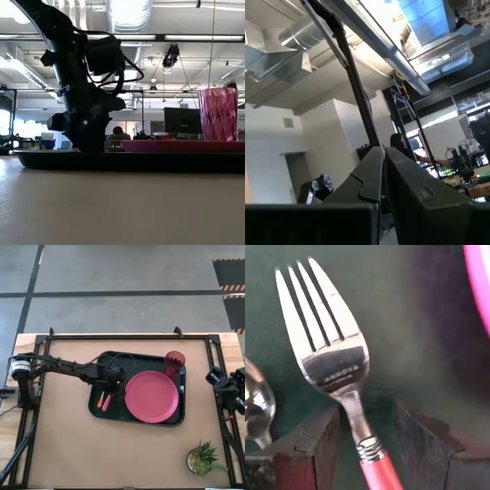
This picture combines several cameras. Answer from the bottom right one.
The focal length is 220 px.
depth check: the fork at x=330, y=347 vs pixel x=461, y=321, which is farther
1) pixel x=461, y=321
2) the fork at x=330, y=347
1) pixel x=461, y=321

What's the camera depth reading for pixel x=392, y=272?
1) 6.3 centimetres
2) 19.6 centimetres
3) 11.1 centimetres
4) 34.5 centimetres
3) 11.1 centimetres

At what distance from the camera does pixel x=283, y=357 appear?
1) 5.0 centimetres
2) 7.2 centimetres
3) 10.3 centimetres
3) 10.3 centimetres

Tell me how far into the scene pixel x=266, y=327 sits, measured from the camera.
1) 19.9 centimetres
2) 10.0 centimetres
2) 10.0 centimetres

